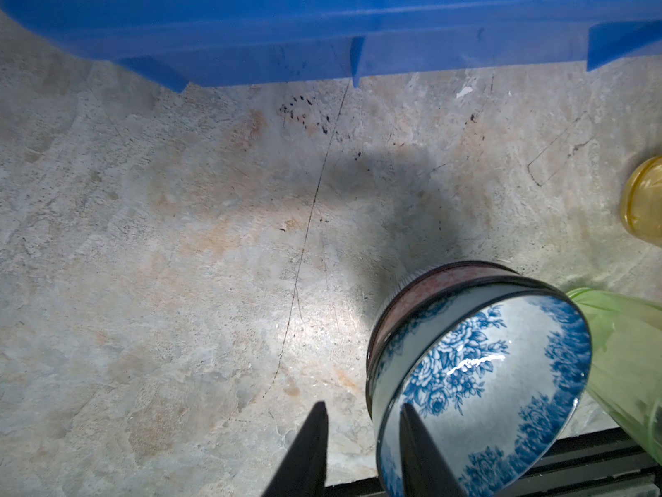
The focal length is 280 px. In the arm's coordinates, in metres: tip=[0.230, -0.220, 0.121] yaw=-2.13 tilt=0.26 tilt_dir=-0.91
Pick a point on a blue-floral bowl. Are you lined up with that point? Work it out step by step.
Blue-floral bowl: pixel (493, 385)
Where the gripper would land: (345, 293)
Offset right in the image ≈ 0.089 m
Offset up in the image ≈ -0.041 m
Image right, in the arm's axes = (cos(yaw), sin(yaw)) = (cos(-2.13), sin(-2.13)) = (-0.531, -0.848)
Image up, in the arm's axes = (-sin(yaw), cos(yaw)) = (0.848, -0.531)
Move = offset right × image right + offset up × image up = 0.089 × (-0.531, -0.848) + (-0.041) × (0.848, -0.531) = (-0.082, -0.054) m
New position = tip + move = (0.230, -0.220) + (-0.082, -0.054) = (0.148, -0.274) m
Distance to move = √((-0.082)² + (-0.054)²) = 0.098 m
Lined up (within 0.02 m)? 0.098 ≥ 0.02, so no
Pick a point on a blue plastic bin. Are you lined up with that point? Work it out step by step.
Blue plastic bin: pixel (292, 35)
Where the gripper would land: (345, 293)
Offset right in the image ≈ -0.019 m
Offset up in the image ≈ 0.115 m
Image right, in the arm's axes = (cos(yaw), sin(yaw)) = (cos(-2.13), sin(-2.13)) = (-0.531, -0.848)
Image up, in the arm's axes = (-sin(yaw), cos(yaw)) = (0.848, -0.531)
Move = offset right × image right + offset up × image up = -0.019 × (-0.531, -0.848) + 0.115 × (0.848, -0.531) = (0.108, -0.045) m
New position = tip + move = (0.230, -0.220) + (0.108, -0.045) = (0.338, -0.265) m
Distance to move = √(0.108² + (-0.045)²) = 0.117 m
Lined up (within 0.02 m)? 0.117 ≥ 0.02, so no
